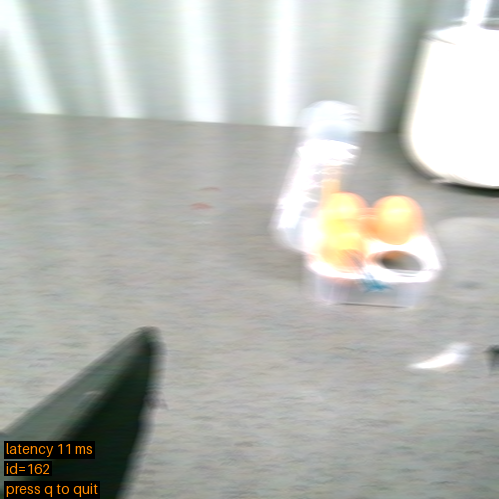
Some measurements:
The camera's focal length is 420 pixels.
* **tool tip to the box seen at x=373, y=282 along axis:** 0.174m
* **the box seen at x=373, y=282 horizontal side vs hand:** Right
